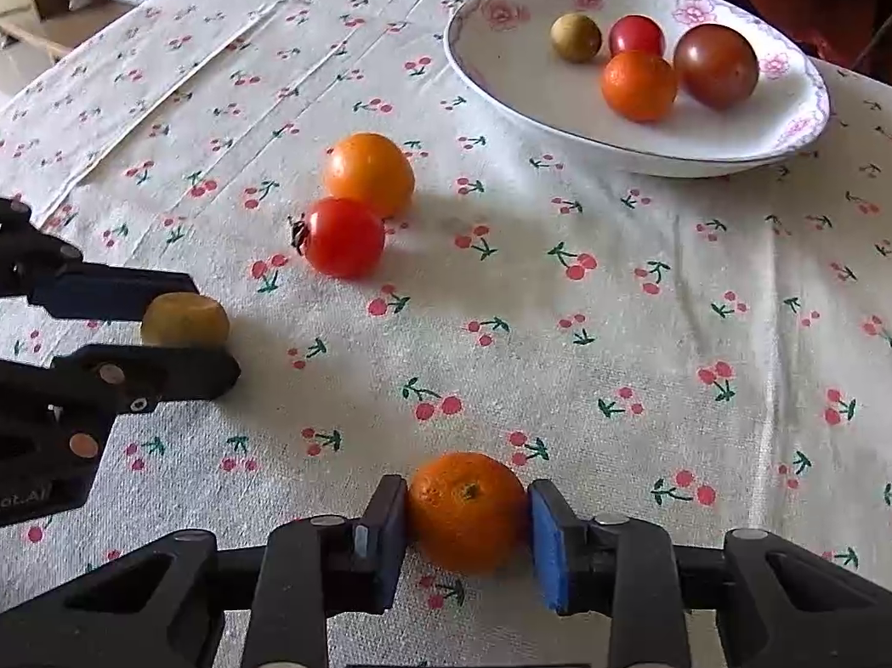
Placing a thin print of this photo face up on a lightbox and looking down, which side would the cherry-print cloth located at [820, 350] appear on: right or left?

right

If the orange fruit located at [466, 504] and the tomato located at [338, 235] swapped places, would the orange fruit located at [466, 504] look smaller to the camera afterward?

yes

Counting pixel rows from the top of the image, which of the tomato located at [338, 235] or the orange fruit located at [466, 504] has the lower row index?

the tomato

